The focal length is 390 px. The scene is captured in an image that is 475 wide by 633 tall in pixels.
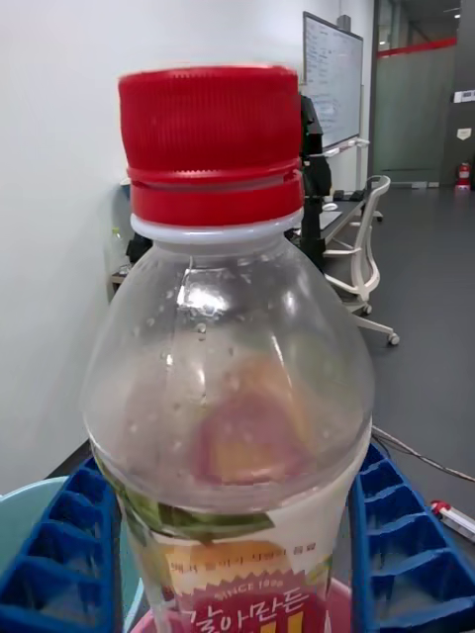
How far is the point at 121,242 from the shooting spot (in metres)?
1.781

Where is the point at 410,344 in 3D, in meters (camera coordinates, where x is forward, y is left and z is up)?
(2.255, -1.024, -0.148)

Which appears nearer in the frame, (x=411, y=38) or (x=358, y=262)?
(x=358, y=262)

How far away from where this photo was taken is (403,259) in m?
3.434

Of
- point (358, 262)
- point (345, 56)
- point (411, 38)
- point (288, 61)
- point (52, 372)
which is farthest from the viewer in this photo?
point (411, 38)

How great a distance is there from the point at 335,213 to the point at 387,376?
97.1 centimetres

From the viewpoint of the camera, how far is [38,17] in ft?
4.241

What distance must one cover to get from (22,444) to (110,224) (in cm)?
96.6

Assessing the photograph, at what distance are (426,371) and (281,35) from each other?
2.646m

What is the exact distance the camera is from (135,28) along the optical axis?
65.17 inches

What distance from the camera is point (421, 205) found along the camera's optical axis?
4.973 meters

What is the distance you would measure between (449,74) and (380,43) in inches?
41.79

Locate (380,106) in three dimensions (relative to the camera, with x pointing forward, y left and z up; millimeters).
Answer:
(5651, -2148, 3143)

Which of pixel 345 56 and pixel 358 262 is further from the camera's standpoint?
pixel 345 56

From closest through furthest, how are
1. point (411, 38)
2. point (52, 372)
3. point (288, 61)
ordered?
point (52, 372) < point (288, 61) < point (411, 38)

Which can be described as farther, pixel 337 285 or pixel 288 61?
pixel 288 61

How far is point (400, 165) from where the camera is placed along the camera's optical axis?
5906 millimetres

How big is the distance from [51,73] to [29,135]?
9.75 inches

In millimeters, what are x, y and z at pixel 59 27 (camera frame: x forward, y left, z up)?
(1362, 621, 1040)

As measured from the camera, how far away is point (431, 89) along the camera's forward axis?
5.293 metres

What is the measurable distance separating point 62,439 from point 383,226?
3961 mm

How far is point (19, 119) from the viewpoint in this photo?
128.8cm

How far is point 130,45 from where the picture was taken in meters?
1.648
